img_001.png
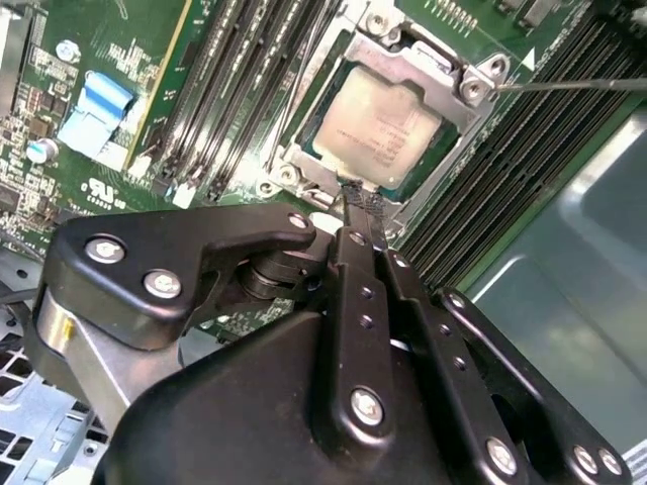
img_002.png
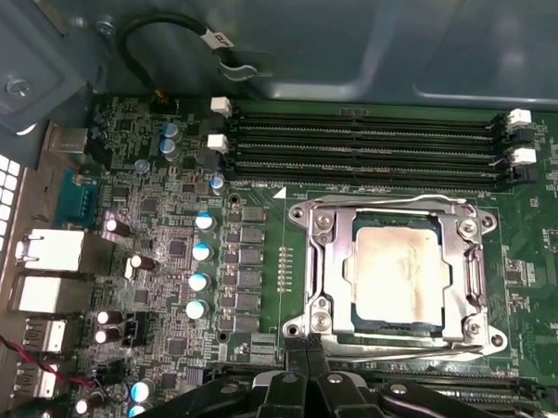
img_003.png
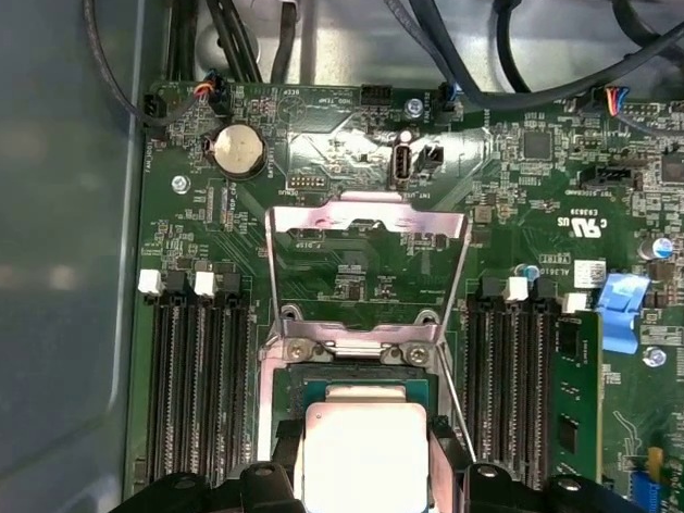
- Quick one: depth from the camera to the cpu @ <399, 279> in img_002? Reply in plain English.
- About 6.6 inches from the camera.
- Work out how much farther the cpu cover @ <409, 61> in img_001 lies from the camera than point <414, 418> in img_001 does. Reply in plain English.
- Something like 3.1 inches.
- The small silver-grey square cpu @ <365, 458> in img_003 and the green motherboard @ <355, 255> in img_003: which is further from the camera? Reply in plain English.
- The green motherboard is the more distant one.
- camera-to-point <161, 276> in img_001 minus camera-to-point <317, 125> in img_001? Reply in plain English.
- Close to -3.7 inches.
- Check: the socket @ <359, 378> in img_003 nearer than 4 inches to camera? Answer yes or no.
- no
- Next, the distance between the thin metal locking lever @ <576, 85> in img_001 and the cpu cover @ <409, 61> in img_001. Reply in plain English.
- About 2.3 inches.
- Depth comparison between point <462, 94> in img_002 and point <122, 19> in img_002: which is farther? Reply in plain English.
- It's point <462, 94> in img_002.
